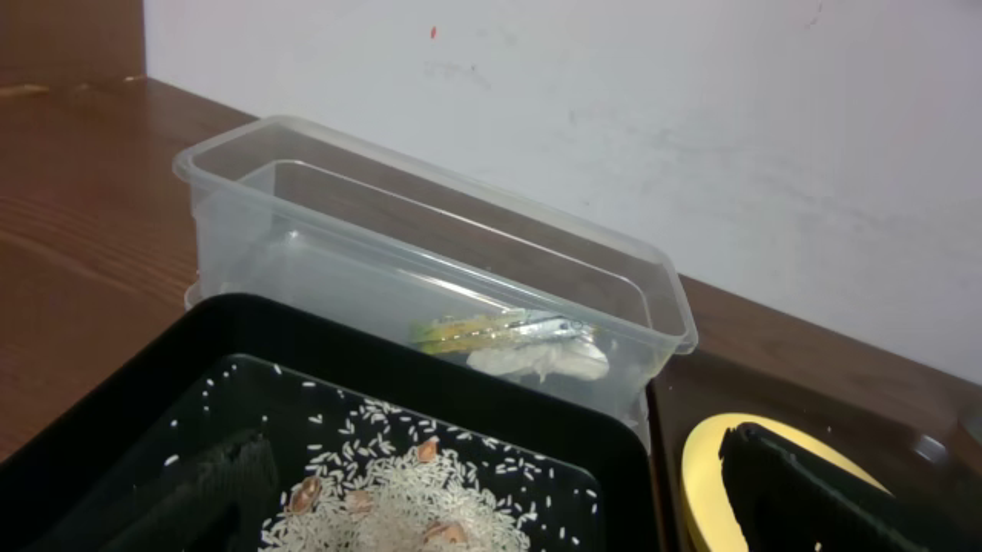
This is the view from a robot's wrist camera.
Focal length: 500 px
| sideways and up-down end effector shift to the yellow plate at x=714, y=528 | Right by 133 millimetres / down by 195 millimetres |
| the black tray at x=100, y=450 horizontal side vs hand | Left |
| fingertip plane to the black tray at x=100, y=450 | 88 millimetres |
| forward fingertip travel left to the yellow plate at x=714, y=528 | 131 millimetres |
